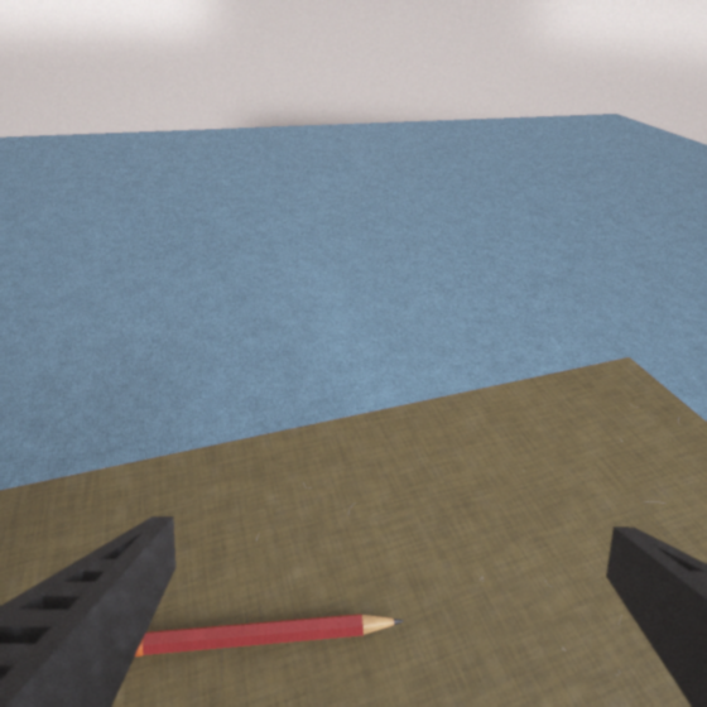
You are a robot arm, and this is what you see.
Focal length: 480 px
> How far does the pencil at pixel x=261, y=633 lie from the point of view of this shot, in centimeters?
18.1 cm
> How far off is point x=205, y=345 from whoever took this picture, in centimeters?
179.7 cm
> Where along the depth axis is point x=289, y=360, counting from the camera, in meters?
1.752 m
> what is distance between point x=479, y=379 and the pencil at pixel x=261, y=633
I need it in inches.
63.4 in
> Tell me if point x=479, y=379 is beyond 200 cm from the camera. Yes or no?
No
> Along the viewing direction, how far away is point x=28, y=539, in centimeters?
21.3 cm
